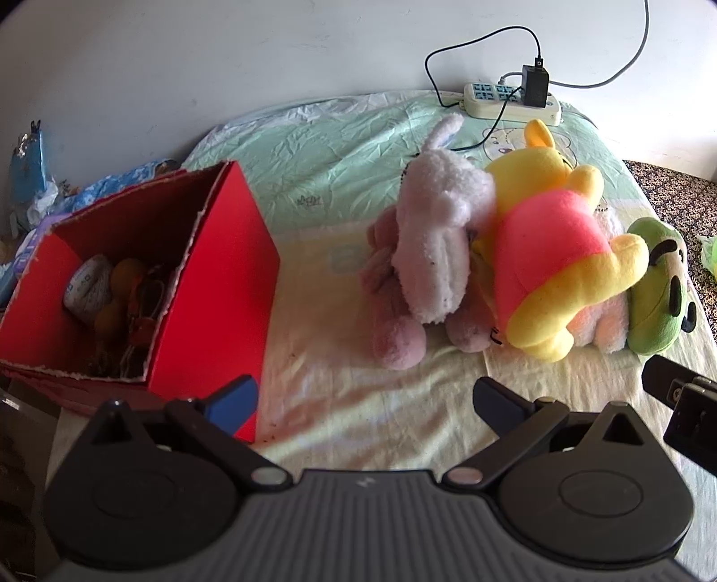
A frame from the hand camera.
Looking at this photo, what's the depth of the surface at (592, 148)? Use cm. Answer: About 39.4 cm
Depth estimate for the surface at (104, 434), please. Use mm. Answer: About 66 mm
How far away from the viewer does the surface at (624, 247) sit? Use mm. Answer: About 153 mm
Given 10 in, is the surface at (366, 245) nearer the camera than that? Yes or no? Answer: No
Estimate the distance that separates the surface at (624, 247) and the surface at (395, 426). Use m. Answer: About 0.197 m
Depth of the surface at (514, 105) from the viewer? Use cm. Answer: About 42.8 cm
